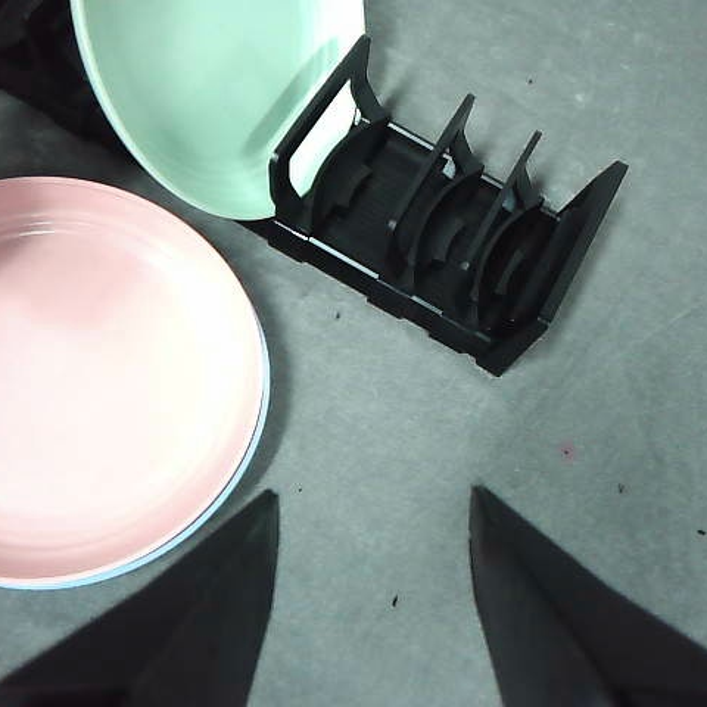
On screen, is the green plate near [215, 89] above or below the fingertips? In the shot, the green plate near [215, 89] is above the fingertips.
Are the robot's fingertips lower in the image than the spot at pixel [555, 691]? No.
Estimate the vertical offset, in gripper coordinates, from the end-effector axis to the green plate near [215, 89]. Go 7.4 centimetres up.
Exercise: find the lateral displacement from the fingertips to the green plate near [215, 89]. Should be 8.8 centimetres to the left.
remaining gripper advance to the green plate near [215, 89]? 29.7 centimetres.
